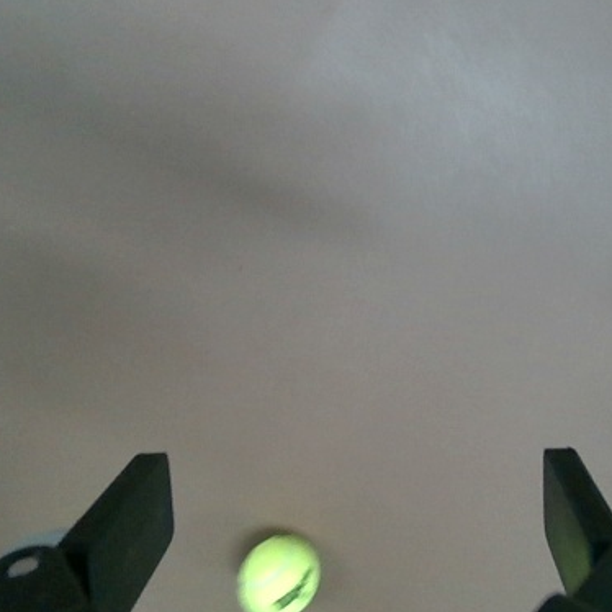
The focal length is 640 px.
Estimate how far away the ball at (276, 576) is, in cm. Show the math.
Real size ≈ 7.0 cm
Endpoints: (239, 576), (319, 576)
Size in pixels = 319 − 239 = 80 px
Depth = focal length × real size / size in pixels = 640 × 7.0 / 80 = 56.0 cm
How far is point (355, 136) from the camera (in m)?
0.514
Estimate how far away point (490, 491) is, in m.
0.598
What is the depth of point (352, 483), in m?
0.587
